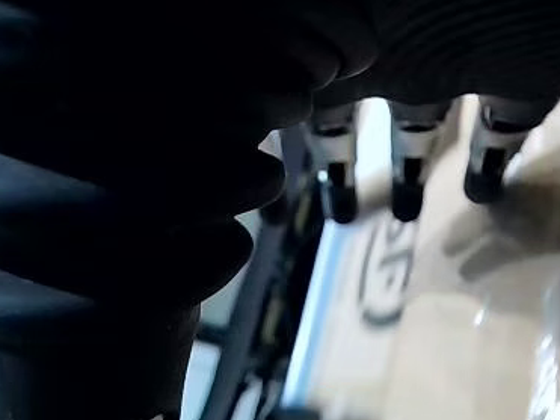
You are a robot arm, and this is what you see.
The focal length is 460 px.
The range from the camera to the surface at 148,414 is 0.071 metres.
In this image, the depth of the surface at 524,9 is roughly 0.071 metres.
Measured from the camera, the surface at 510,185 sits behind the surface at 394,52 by 0.082 metres.
